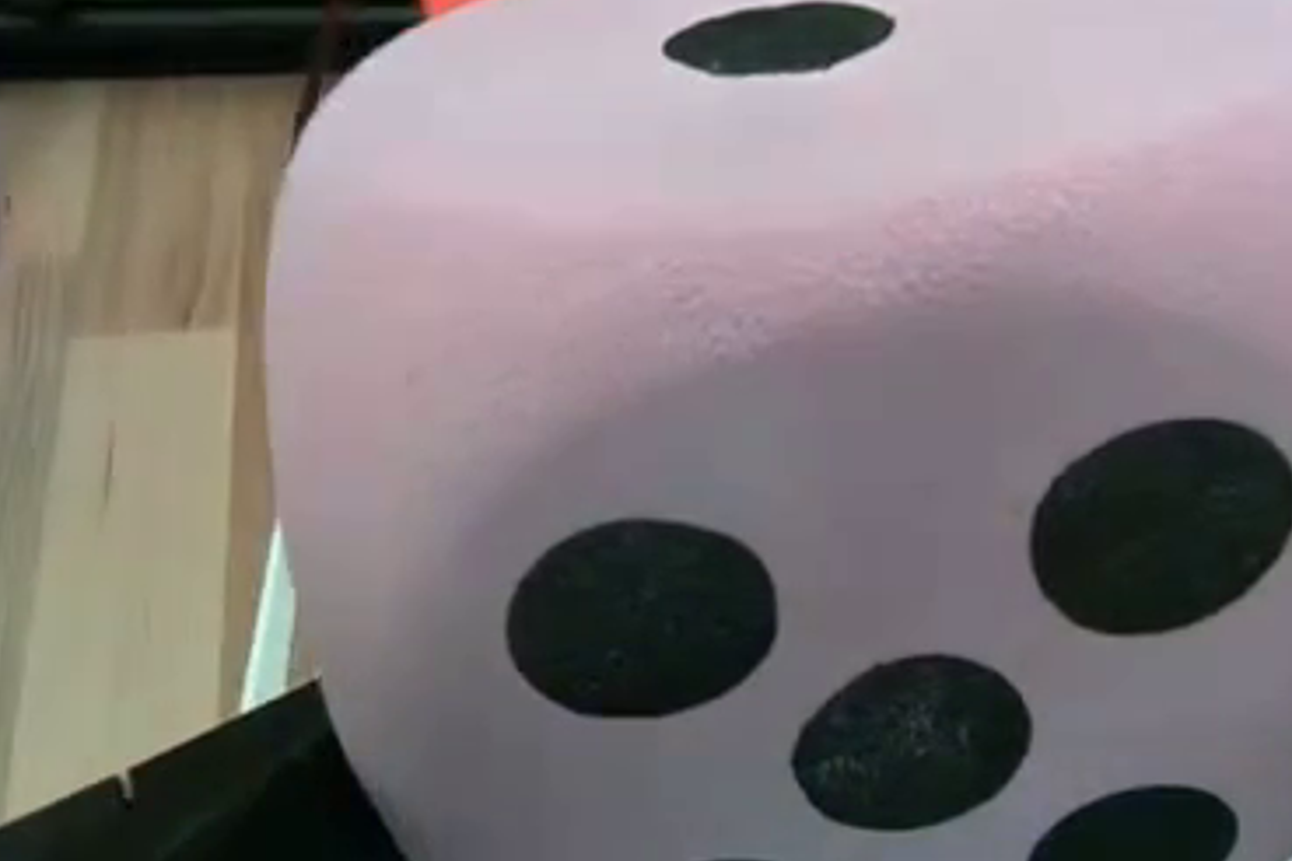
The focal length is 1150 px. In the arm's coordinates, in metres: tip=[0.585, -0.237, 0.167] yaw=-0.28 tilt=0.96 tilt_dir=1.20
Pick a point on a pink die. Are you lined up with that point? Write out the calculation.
Pink die: at (866, 330)
Where the gripper would land if it went straight down: (881, 687)
Gap right in the image ~ -0.014 m
Gap up in the image ~ -0.006 m (measured parallel to the ground, though from here the point appears above the landing spot)
Image right, in the arm's axes = (cos(yaw), sin(yaw)) = (cos(-0.28), sin(-0.28)) = (0.961, -0.276)
Image up, in the arm's axes = (-sin(yaw), cos(yaw)) = (0.276, 0.961)
Move = gap right * image right + gap up * image up = -0.014 * (0.961, -0.276) + (-0.006) * (0.276, 0.961) = (-0.015, -0.002) m
Target = tip + move = (0.585, -0.237) + (-0.015, -0.002) = (0.570, -0.239) m
Length of the move = sqrt((-0.015)**2 + (-0.002)**2) = 0.015 m
Lined up (within 0.02 m)? 0.015 < 0.02, so yes
